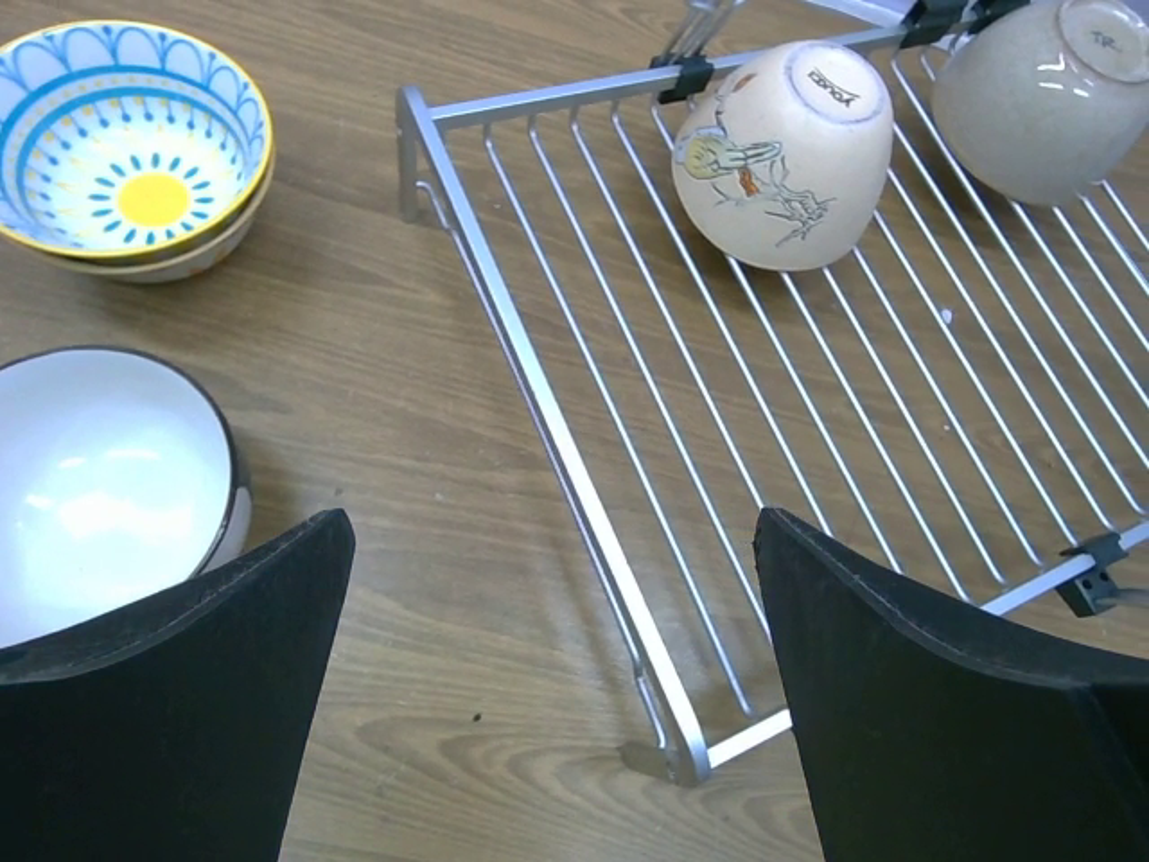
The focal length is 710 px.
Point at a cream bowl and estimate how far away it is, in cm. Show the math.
Position in the image: (785, 130)
Edges: (742, 261), (824, 42)
Size in the image = √((824 − 742)² + (261 − 42)²) = 234 px
True size ≈ 10.4 cm
Distance = focal length × true size ÷ size in the image = 710 × 10.4 ÷ 234 = 31.6 cm
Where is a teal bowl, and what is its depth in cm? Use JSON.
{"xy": [97, 494], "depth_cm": 28.7}
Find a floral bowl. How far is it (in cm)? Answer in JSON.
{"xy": [130, 153], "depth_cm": 33.7}
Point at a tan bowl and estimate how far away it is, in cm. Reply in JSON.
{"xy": [1051, 90], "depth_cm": 36.3}
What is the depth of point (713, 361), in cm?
38.5
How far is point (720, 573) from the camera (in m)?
0.346
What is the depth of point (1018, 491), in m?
0.393
